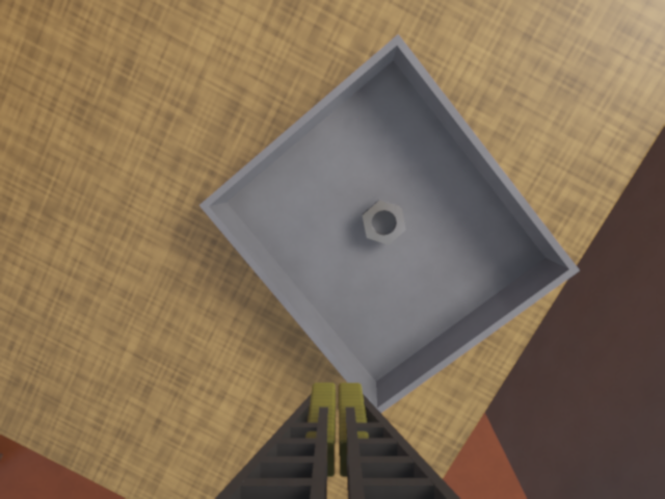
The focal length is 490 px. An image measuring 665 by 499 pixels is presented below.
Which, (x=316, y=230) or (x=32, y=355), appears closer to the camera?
(x=316, y=230)

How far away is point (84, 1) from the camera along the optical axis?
0.40 m

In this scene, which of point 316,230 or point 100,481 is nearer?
point 316,230

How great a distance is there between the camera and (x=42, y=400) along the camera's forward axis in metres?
0.46

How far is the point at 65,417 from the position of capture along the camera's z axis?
1.527 feet

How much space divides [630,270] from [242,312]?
2.755ft

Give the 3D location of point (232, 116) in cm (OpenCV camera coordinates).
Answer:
(-8.4, -11.1, 41.1)

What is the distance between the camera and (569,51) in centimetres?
38.5

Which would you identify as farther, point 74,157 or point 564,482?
point 564,482

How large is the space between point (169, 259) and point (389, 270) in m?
0.19

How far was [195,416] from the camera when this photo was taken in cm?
45.6

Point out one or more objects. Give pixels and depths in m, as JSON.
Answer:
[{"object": "bin", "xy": [410, 281], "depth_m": 0.420}, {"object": "nut", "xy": [390, 234], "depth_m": 0.397}]

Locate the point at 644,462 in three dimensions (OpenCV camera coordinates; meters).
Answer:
(0.446, 0.304, 0.704)

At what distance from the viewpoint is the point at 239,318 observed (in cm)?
43.8

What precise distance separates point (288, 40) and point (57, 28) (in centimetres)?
19.3

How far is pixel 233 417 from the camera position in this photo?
454 mm

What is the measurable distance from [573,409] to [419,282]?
2.215 feet

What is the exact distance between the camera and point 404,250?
416 mm
